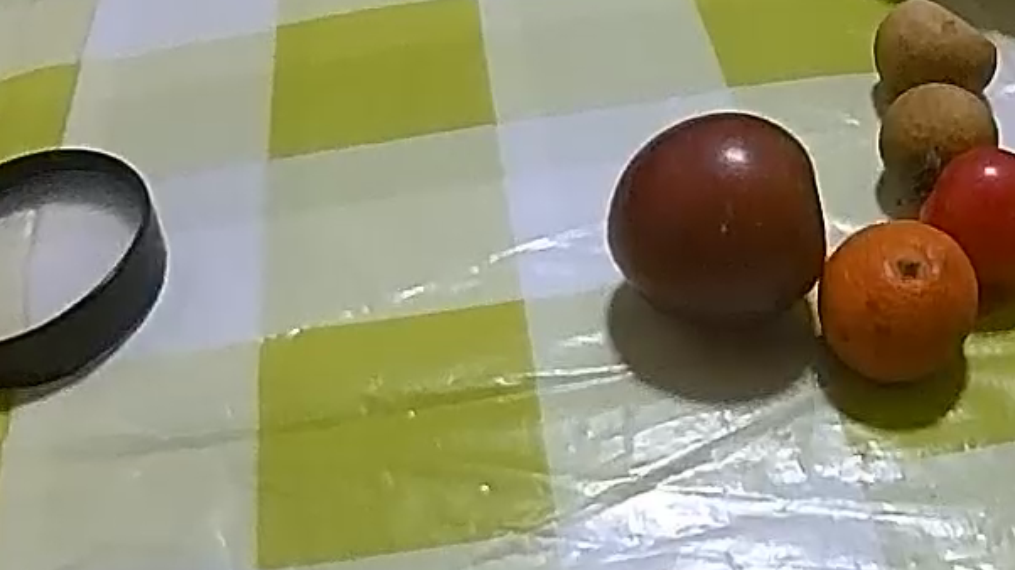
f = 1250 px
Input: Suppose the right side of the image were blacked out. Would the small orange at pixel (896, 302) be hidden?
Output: yes
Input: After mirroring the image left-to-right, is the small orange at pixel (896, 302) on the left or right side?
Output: left
